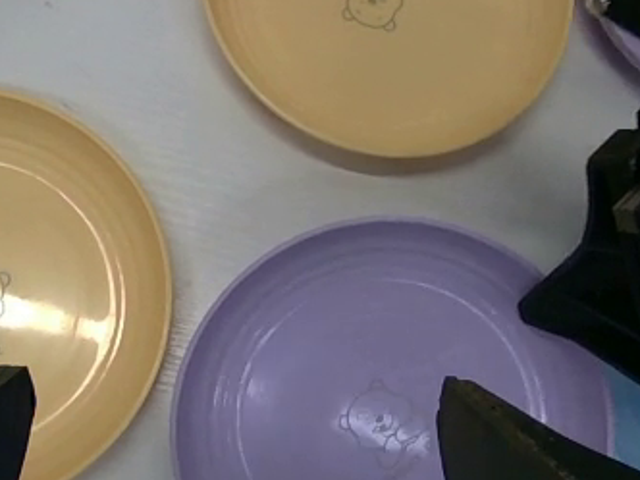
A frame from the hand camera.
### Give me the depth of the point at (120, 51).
About 0.395 m.

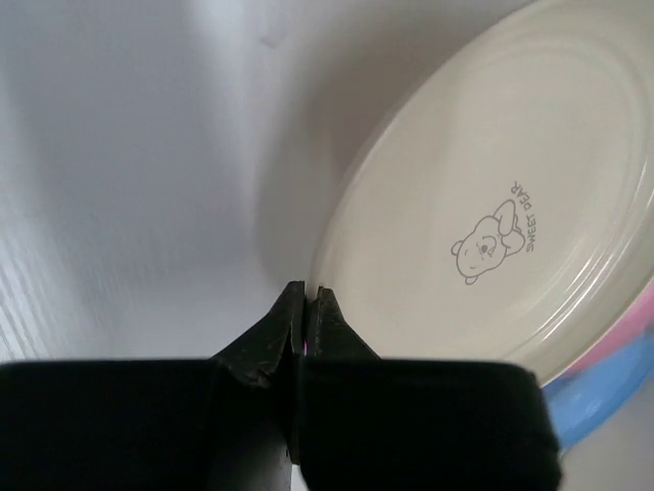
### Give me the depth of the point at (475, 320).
About 0.212 m.

